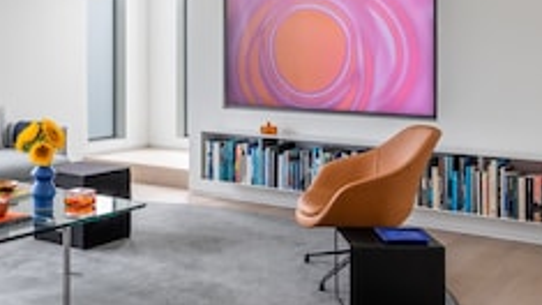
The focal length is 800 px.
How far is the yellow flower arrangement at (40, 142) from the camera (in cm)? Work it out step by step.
Endpoints: (14, 143), (65, 143)
Real span ≈ 26.8 cm
Span in the image = 65 − 14 = 51 px
Depth = focal length × real span / span in the image = 800 × 26.8 / 51 = 420.4 cm
